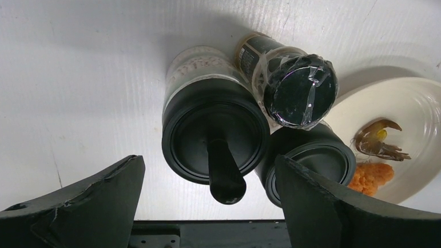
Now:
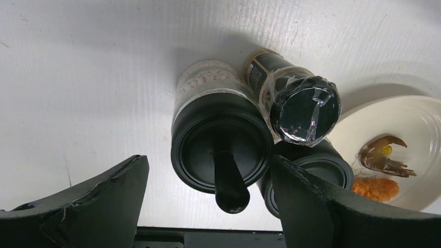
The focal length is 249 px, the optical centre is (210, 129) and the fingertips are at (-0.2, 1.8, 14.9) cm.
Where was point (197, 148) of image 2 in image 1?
[189, 137]
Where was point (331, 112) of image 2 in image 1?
[328, 93]
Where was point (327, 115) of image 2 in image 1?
[323, 95]
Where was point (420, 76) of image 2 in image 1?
[415, 57]
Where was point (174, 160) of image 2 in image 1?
[166, 151]
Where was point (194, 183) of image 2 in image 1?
[187, 174]
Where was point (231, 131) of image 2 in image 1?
[224, 118]
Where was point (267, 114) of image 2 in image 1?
[260, 97]
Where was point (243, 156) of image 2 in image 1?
[238, 144]
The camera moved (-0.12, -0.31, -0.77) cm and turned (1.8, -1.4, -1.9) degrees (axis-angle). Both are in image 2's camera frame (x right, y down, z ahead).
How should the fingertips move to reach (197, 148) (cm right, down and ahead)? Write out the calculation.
In image 1: (189, 137)
Lens distortion: small
Corrected for the turn = (189, 137) rotated by (-1.8, 1.4, 1.9) degrees = (195, 144)
Parallax in y = 144 - 148 = -4 px, too small to triangulate
Estimated depth ~ 13.9 cm
Right of the camera = (x - centre x) * depth / focal length = (197 - 210) * 13.9 / 249 = -0.7 cm
Down from the camera = (y - centre y) * depth / focal length = (148 - 129) * 13.9 / 249 = 1.1 cm
From the fingertips = (right, down, depth) - fingertips = (-0.7, 1.1, 13.9) - (-0.2, 1.8, 14.9) = (-0.5, -0.7, -1.0) cm
Between the fingers? maybe
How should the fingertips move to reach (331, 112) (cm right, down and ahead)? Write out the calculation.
In image 1: (328, 93)
Lens distortion: small
Corrected for the turn = (328, 93) rotated by (-1.8, 1.4, 1.9) degrees = (336, 105)
Parallax in y = 105 - 112 = -7 px, too small to triangulate
Estimated depth ~ 13.8 cm
Right of the camera = (x - centre x) * depth / focal length = (331 - 210) * 13.8 / 249 = 6.7 cm
Down from the camera = (y - centre y) * depth / focal length = (112 - 129) * 13.8 / 249 = -0.9 cm
From the fingertips = (right, down, depth) - fingertips = (6.7, -0.9, 13.8) - (-0.2, 1.8, 14.9) = (6.9, -2.7, -1.1) cm
Between the fingers? no
